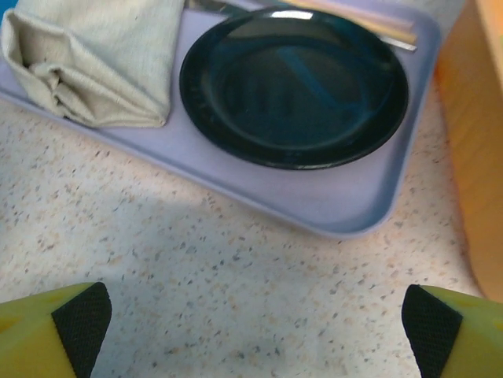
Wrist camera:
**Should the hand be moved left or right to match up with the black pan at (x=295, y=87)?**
Looks like right.

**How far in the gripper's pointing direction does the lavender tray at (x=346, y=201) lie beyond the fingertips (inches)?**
It's 3.4 inches.

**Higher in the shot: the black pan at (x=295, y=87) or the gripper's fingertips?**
In the shot, the black pan at (x=295, y=87) appears higher than the gripper's fingertips.

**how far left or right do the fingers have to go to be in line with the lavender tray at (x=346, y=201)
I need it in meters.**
Close to 0.052 meters to the right.

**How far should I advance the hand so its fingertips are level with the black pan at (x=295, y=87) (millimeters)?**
153 millimeters from the fingertips.

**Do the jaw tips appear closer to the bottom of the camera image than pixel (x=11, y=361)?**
No.

